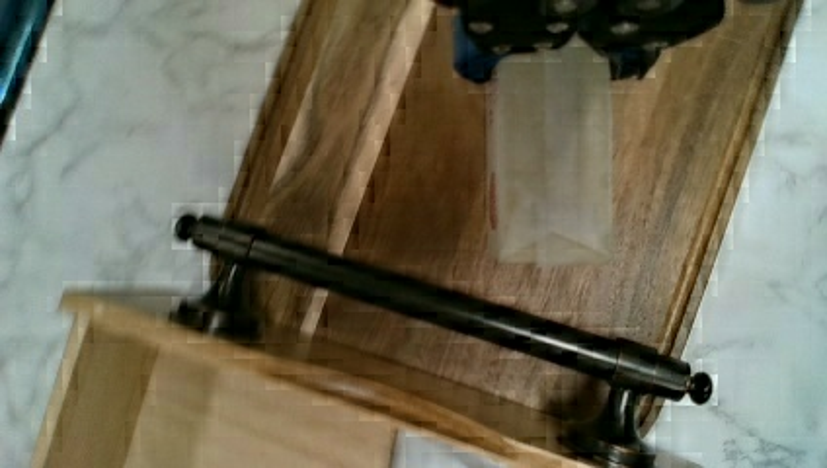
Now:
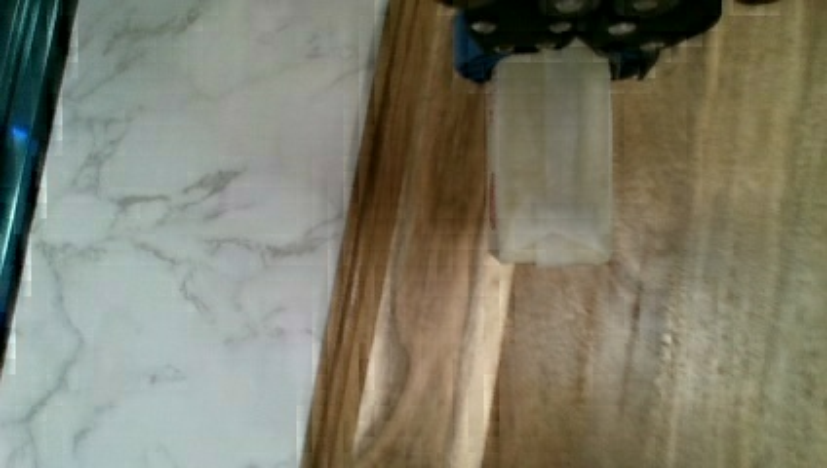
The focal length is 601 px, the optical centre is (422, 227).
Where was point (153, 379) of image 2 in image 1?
[130, 131]
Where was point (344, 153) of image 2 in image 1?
out of view
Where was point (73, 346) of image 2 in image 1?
[72, 100]
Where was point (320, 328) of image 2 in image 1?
[261, 108]
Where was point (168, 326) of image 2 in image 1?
[147, 93]
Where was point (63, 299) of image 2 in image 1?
[69, 64]
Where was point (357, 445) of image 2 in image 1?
[274, 188]
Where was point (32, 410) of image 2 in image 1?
[33, 144]
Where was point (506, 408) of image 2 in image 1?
[384, 173]
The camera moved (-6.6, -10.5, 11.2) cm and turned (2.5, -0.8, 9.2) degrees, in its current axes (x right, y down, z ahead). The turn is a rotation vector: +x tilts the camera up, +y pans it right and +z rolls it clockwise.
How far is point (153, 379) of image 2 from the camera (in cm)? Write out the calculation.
Same point in image 1: (130, 131)
Lens distortion: small
Corrected for the turn = (130, 131) rotated by (-2.5, 0.8, -9.2) degrees = (132, 205)
Shift in y = 205 - 379 = -174 px
Pixels from centre = 205 - 227 = -22 px
Depth = (focal length * move down - pixels from centre * move ahead) / shift = (601 * (-10.5) - (-22) * 11.2) / (-174) = (-6310.5 - (-246.4)) / (-174) = -6064.1 / (-174) = 34.9 cm
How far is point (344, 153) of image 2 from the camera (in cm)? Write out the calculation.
Same point in image 1: out of view, so can't triangulate
Estimated depth ~ 34.0 cm
